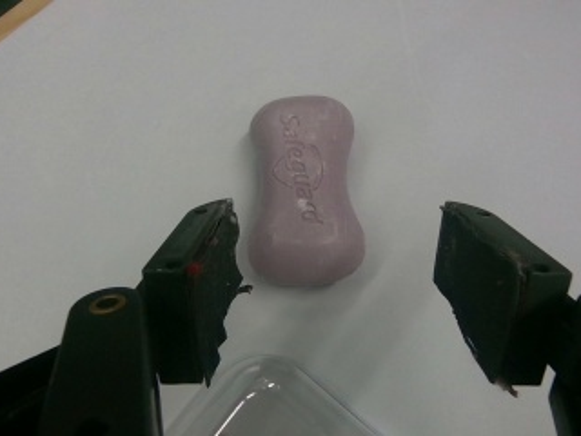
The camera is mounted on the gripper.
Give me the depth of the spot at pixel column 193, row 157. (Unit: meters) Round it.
0.22
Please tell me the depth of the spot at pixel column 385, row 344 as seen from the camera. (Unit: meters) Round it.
0.17
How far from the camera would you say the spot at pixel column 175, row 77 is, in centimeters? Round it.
24
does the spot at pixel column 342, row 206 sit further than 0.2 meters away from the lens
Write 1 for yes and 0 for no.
0
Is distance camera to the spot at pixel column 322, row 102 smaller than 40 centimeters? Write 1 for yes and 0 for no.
1
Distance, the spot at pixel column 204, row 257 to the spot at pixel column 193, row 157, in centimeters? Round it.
15
